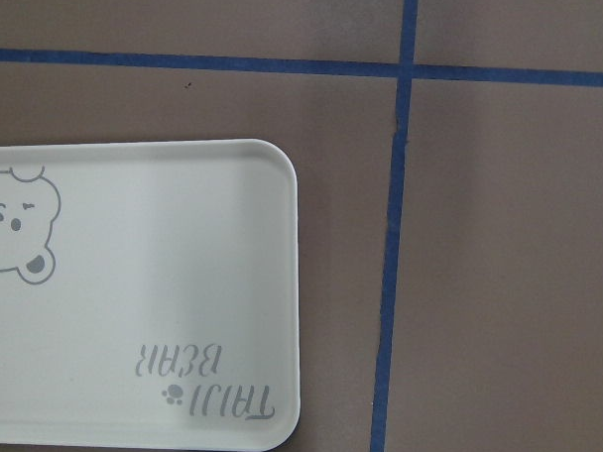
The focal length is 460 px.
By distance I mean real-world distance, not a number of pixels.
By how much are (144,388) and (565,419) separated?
0.303 meters

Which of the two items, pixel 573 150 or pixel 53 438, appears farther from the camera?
pixel 53 438

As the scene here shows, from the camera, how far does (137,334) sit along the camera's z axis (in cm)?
34.3

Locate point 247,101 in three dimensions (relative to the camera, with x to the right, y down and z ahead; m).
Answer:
(-0.040, -0.092, 0.339)

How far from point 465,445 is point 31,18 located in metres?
0.456

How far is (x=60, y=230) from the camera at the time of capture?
349 millimetres

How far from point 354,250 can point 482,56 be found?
16.6 cm

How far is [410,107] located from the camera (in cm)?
33.0

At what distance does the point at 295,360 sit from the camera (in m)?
0.331

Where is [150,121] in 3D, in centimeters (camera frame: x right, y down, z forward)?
(-11.4, -7.9, 34.5)

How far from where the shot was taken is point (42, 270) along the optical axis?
0.350 metres

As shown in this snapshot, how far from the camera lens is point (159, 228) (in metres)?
0.343

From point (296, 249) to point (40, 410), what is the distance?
232mm

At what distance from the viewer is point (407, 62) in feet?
1.085

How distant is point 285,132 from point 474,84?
140mm

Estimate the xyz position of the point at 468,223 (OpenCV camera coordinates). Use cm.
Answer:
(11.9, -0.2, 32.6)

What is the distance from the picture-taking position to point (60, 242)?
1.145ft

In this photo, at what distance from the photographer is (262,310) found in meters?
0.335

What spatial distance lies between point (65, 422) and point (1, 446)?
57mm
